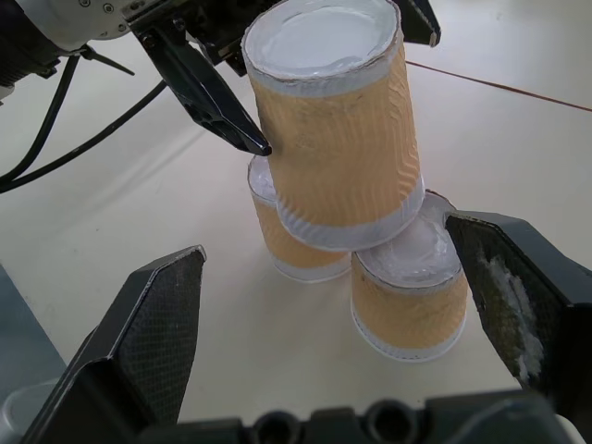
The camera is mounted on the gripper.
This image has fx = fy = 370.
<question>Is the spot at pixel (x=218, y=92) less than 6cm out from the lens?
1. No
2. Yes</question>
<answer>1.</answer>
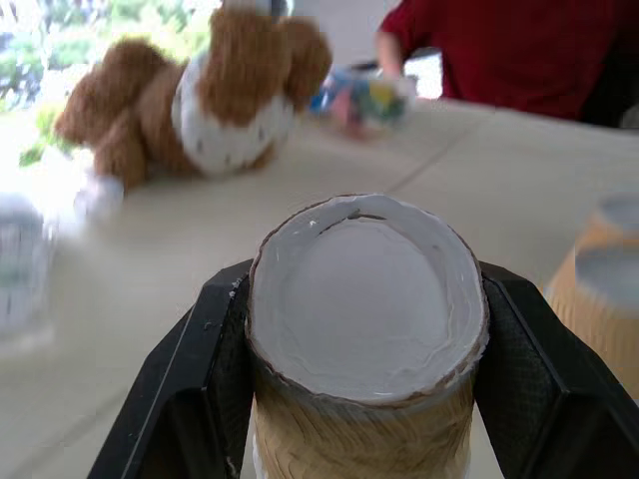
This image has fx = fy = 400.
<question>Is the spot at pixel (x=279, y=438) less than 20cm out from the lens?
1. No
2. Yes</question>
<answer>2.</answer>
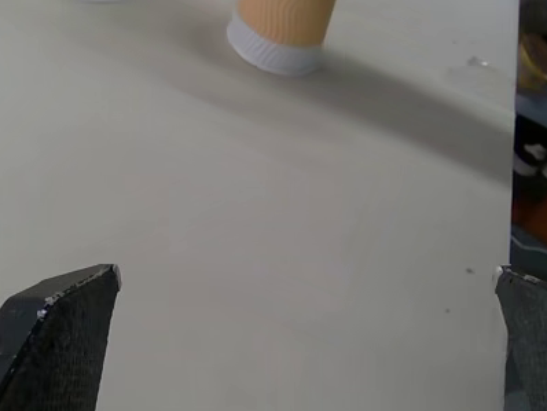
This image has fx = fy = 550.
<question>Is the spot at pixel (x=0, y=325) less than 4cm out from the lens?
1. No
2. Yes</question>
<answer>1.</answer>
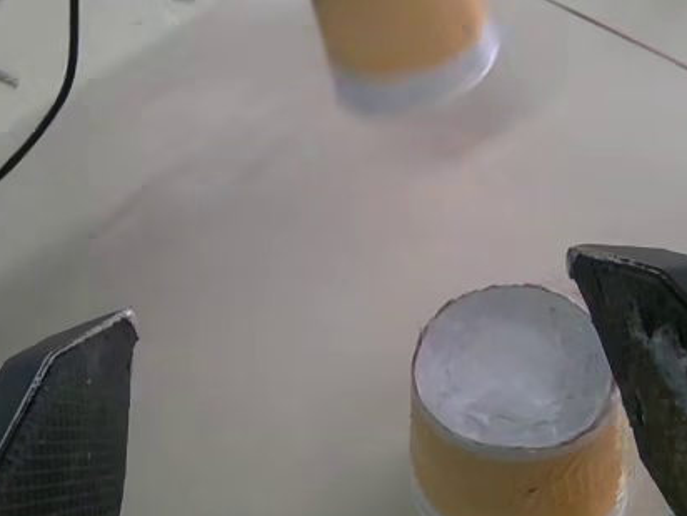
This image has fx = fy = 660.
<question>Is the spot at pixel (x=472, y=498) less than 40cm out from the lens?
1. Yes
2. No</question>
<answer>1.</answer>
